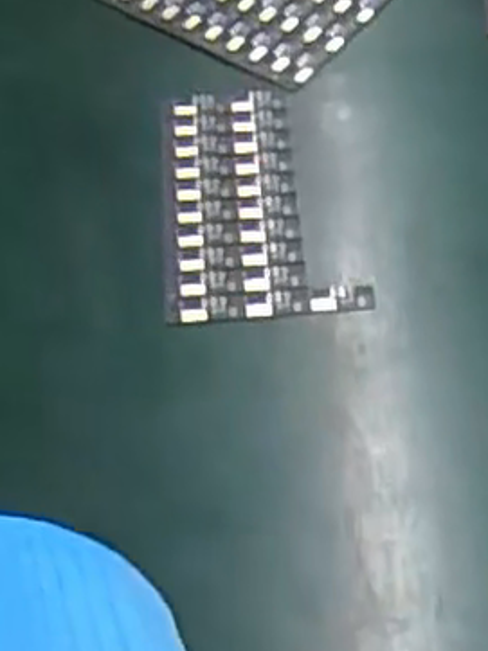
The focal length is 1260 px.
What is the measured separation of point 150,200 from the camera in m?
0.414

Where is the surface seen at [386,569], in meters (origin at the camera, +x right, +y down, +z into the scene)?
(0.038, 0.064, 0.331)

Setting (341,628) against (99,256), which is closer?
(341,628)

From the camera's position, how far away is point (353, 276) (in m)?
0.393

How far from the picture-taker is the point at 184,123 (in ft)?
1.431

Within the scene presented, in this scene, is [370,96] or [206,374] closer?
[206,374]

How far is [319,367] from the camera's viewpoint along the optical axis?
1.223ft

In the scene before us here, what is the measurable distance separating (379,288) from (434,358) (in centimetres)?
3.2

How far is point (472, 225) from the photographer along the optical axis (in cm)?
40.4

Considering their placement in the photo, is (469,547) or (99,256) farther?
(99,256)

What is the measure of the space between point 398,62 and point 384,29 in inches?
0.87

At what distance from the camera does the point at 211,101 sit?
44.2 centimetres

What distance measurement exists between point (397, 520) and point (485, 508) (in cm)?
2.5

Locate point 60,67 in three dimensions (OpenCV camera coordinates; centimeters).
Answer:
(-6.4, -9.1, 45.3)

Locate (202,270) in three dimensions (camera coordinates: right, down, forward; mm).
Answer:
(-13, -17, 399)

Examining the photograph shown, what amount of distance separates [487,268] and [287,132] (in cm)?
8.7

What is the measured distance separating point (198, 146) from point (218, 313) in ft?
0.223

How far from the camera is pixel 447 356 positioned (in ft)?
1.224

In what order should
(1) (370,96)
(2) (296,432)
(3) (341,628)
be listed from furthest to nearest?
(1) (370,96), (2) (296,432), (3) (341,628)

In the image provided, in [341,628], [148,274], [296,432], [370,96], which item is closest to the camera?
[341,628]

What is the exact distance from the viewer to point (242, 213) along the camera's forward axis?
411 mm

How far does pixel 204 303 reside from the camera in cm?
39.4

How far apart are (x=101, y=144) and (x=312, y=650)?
19.1cm
